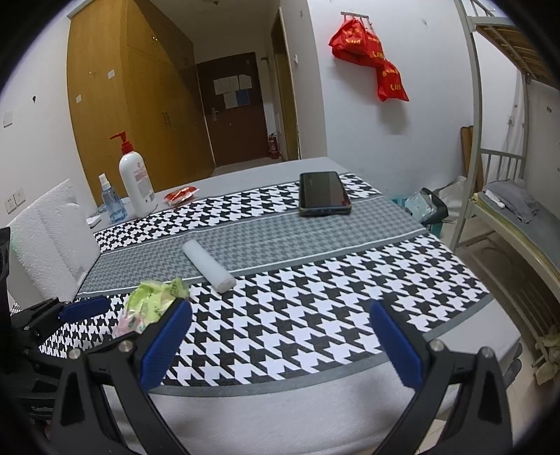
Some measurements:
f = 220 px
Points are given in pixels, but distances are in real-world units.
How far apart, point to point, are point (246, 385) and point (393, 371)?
That's roughly 0.105 meters.

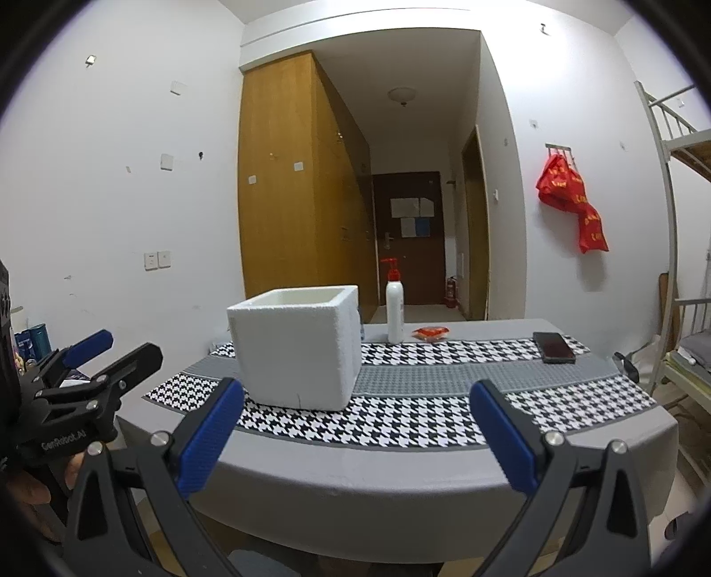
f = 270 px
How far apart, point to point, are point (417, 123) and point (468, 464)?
That's roughly 3.762 meters.

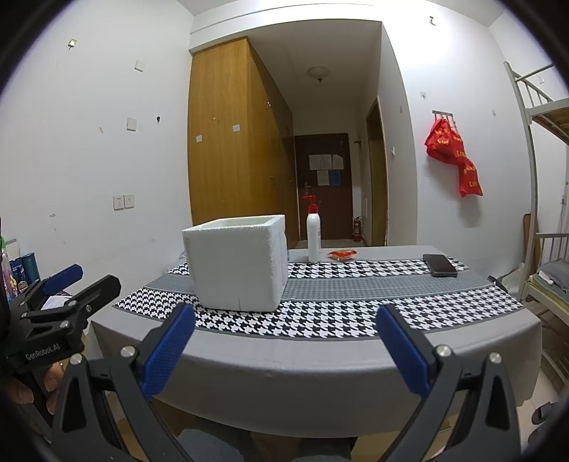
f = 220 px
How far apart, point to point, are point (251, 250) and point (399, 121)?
That's roughly 1.829 meters.

